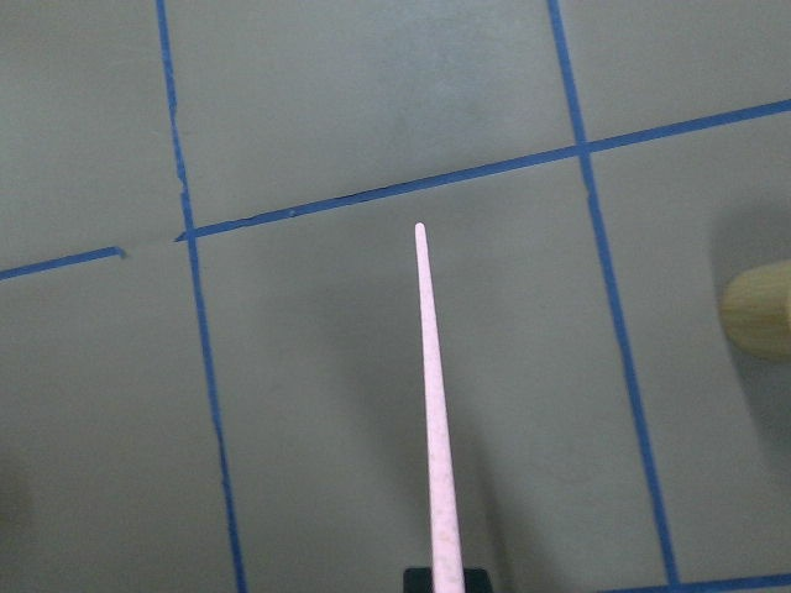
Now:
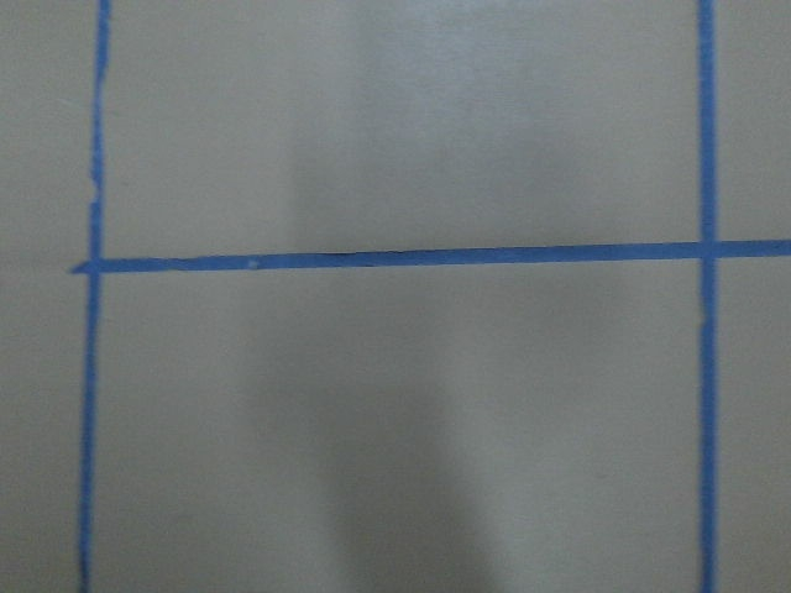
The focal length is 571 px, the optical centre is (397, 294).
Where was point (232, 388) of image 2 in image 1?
[291, 296]
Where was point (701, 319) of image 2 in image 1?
[585, 194]
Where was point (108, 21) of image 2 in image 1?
[174, 75]
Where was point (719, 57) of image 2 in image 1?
[570, 23]
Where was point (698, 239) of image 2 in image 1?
[574, 143]
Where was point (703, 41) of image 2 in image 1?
[558, 15]
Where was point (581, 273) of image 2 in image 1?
[503, 179]
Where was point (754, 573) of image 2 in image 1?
[647, 353]
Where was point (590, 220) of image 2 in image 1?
[503, 144]
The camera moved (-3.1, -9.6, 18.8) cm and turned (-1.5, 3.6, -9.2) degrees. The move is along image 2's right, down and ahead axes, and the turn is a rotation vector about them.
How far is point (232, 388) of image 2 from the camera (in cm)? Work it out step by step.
Same point in image 1: (291, 296)
Lens distortion: small
Without the rotation = (291, 296) rotated by (1.5, -3.6, 9.2) degrees = (256, 261)
Shift in y = 261 - 388 = -127 px
Pixels from centre = 261 - 294 = -33 px
Depth = (focal length × move down - pixels from centre × move ahead) / shift = (571 × (-9.6) - (-33) × 18.8) / (-127) = (-5481.6 - (-620.4)) / (-127) = -4861.2 / (-127) = 38.3 cm
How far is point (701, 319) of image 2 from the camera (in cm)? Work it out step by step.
Same point in image 1: (585, 194)
Lens distortion: small
Without the rotation = (585, 194) rotated by (1.5, -3.6, 9.2) degrees = (561, 209)
Shift in x = 561 - 701 = -140 px
Pixels from centre = 561 - 397 = 164 px
Depth = (focal length × move right - pixels from centre × move ahead) / shift = (571 × (-3.1) - 164 × 18.8) / (-140) = (-1770.1 - 3083.2) / (-140) = -4853.3 / (-140) = 34.7 cm
